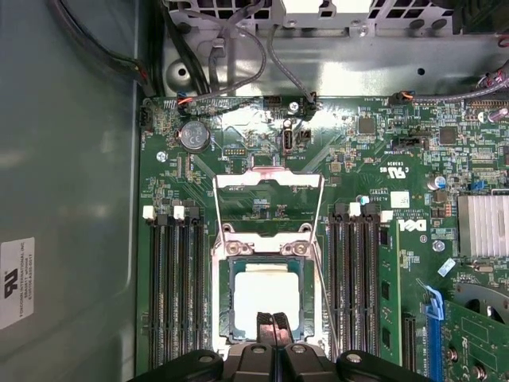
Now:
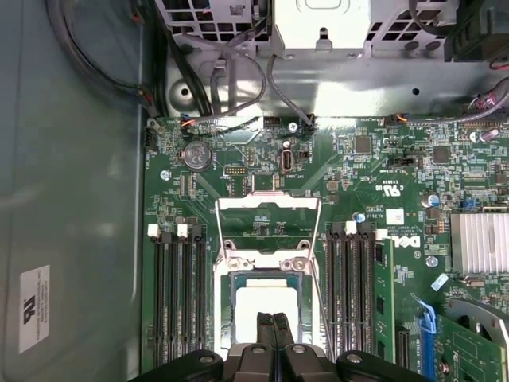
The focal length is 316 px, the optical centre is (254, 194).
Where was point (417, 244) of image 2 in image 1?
[424, 228]
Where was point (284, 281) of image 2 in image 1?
[285, 266]
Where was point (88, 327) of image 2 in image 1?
[78, 309]
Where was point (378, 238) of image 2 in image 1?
[383, 220]
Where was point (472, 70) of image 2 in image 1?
[480, 49]
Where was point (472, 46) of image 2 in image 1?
[483, 15]
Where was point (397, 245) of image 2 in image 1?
[402, 229]
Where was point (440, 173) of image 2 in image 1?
[446, 155]
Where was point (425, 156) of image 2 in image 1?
[431, 137]
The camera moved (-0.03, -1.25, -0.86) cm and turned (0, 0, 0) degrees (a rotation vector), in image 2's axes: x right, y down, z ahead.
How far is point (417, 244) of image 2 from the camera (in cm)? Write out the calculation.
Match in image 1: (424, 228)
Lens distortion: small
Corrected for the turn = (424, 228) rotated by (0, 0, 0) degrees = (424, 228)
Parallax in y = 228 - 244 = -16 px
Pixels from centre = 228 - 194 = 34 px
Depth = (focal length * move down - pixels from centre * move ahead) / parallax = (316 * (-1.25) - 34 * (-0.86)) / (-16) = (-395 - (-29.24)) / (-16) = -365.76 / (-16) = 22.9 cm
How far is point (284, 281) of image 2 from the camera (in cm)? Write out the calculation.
Match in image 1: (285, 266)
Lens distortion: small
Corrected for the turn = (285, 266) rotated by (0, 0, 0) degrees = (285, 266)
Parallax in y = 266 - 281 = -15 px
Pixels from centre = 266 - 194 = 72 px
Depth = (focal length * move down - pixels from centre * move ahead) / parallax = (316 * (-1.25) - 72 * (-0.86)) / (-15) = (-395 - (-61.92)) / (-15) = -333.08 / (-15) = 22.2 cm
